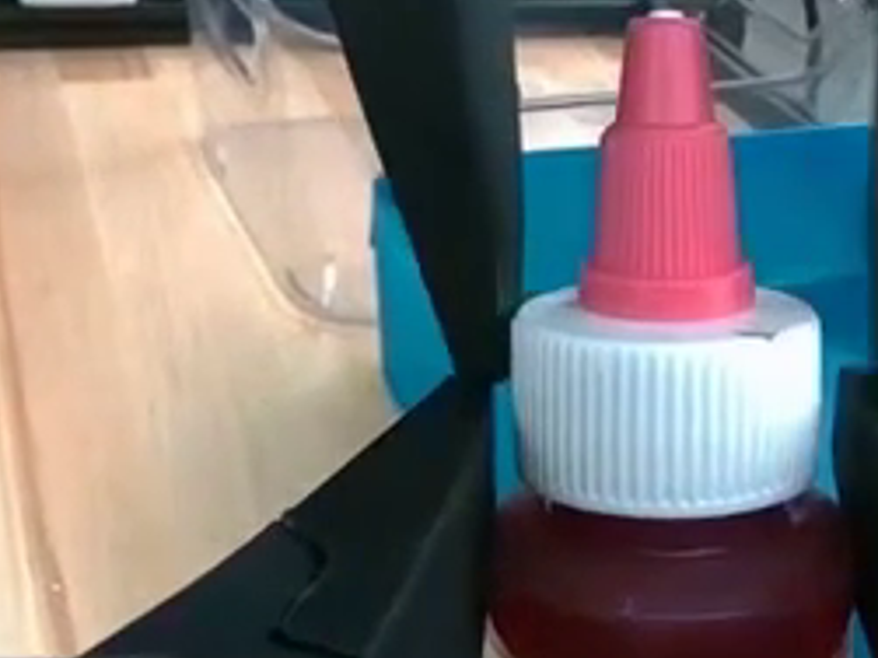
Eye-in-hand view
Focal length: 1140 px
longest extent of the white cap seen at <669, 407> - 1 in
